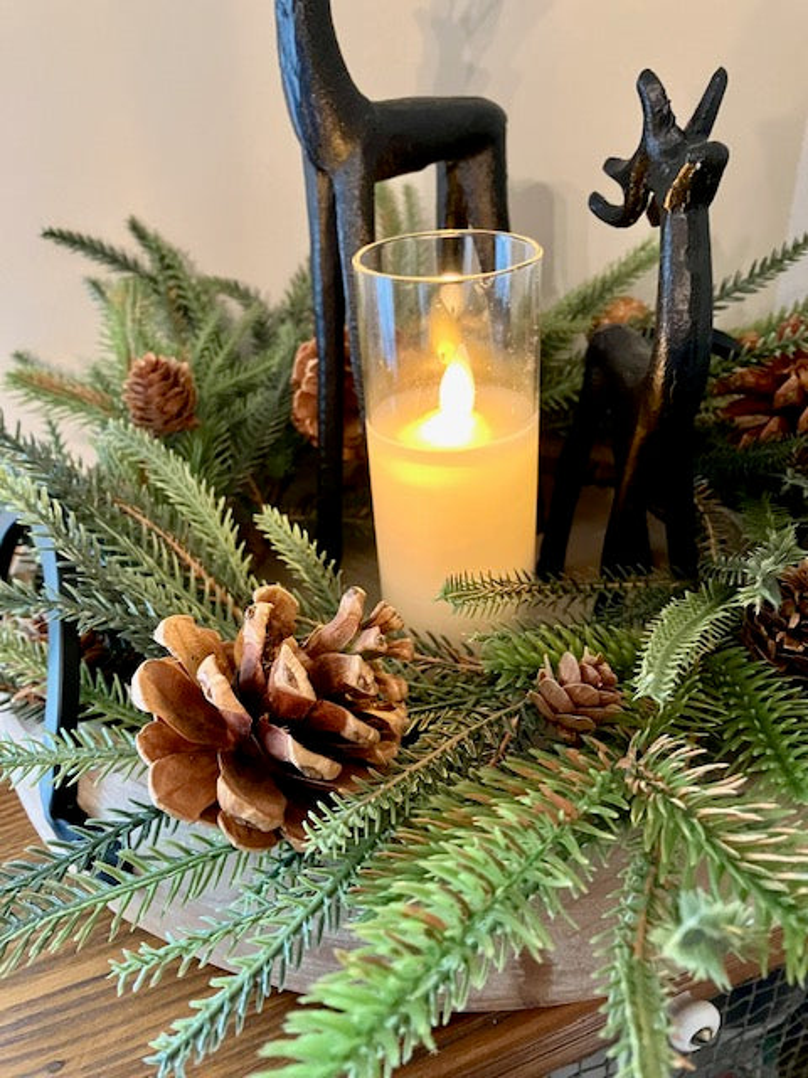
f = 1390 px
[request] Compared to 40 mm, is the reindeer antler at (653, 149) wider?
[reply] no
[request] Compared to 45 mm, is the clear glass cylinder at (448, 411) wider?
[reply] yes
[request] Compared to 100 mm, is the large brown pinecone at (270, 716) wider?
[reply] no
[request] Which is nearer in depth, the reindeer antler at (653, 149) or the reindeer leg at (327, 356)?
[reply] reindeer antler
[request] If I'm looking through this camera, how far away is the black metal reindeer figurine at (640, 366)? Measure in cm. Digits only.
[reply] 51.3
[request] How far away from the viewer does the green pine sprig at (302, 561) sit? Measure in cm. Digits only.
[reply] 49.4
